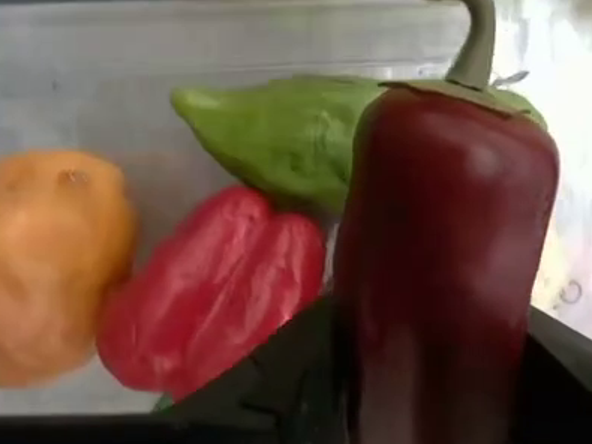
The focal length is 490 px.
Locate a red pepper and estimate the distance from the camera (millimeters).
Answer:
(207, 305), 164 millimeters

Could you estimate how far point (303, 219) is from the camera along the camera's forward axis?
167 mm

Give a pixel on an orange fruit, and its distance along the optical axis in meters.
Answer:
[27,266], 0.159 meters

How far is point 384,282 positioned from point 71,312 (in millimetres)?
122

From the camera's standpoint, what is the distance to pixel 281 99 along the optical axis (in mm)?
156

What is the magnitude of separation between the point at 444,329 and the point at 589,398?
0.89 inches

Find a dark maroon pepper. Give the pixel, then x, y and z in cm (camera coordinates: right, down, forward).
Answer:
(439, 245), at (2.2, 0.4, 7.2)

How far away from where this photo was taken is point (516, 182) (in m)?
0.069

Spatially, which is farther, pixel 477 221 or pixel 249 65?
pixel 249 65

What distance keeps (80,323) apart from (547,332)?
0.144 metres

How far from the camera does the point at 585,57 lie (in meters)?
0.154

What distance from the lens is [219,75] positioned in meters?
0.173

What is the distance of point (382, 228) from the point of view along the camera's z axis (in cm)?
7.6

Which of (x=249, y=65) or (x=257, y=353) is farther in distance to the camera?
(x=249, y=65)

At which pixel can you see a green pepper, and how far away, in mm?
(282,132), 156 mm

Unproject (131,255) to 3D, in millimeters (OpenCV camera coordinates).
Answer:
(-57, 12, 182)

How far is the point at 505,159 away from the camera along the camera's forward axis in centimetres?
6.9

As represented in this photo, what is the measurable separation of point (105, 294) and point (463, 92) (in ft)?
0.459

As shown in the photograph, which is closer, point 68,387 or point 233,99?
point 233,99

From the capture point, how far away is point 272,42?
6.70 inches

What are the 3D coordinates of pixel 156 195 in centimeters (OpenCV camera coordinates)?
(-5.0, -0.9, 18.9)
